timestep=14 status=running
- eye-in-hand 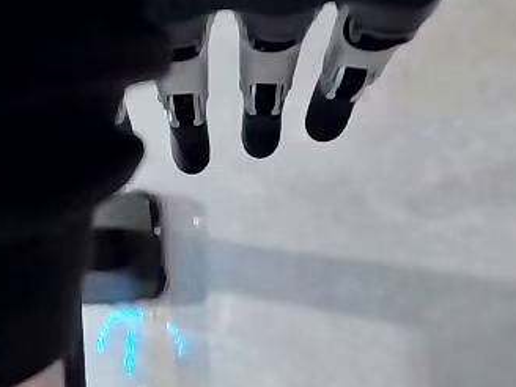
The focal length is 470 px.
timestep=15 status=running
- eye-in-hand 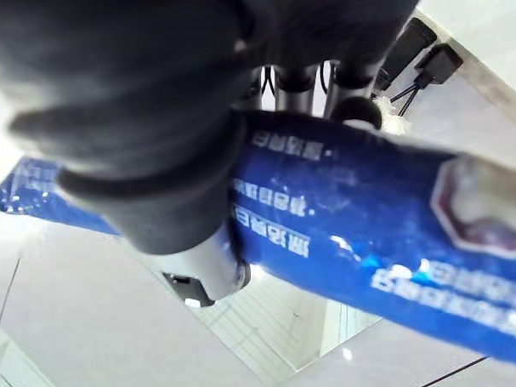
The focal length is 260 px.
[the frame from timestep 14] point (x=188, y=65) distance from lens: 13 cm.
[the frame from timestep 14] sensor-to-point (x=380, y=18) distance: 11 cm.
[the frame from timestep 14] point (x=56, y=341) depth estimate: 6 cm.
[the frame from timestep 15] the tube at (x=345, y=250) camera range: 7 cm.
